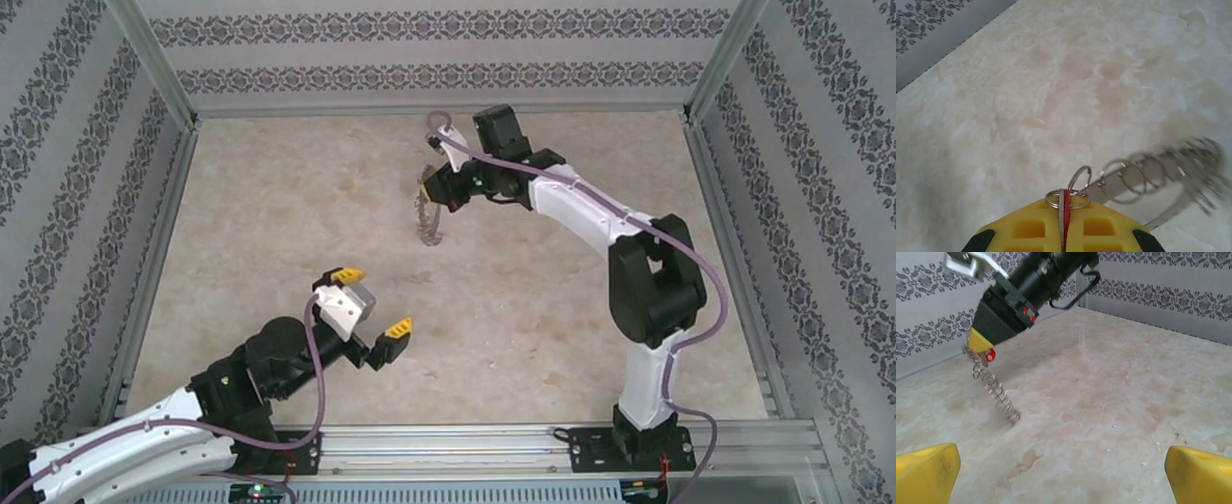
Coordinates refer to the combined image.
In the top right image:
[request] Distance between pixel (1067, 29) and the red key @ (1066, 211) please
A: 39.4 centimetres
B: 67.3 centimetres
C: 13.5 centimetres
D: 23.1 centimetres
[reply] A
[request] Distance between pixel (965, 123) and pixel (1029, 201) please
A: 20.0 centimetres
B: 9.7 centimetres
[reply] A
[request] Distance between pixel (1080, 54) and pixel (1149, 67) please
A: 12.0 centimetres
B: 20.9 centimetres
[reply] A
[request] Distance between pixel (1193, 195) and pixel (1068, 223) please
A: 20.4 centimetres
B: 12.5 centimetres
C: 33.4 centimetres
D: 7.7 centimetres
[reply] A
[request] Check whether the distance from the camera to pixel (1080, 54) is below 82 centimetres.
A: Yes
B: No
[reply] A
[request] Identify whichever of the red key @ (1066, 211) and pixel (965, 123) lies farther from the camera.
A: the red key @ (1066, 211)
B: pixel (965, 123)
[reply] B
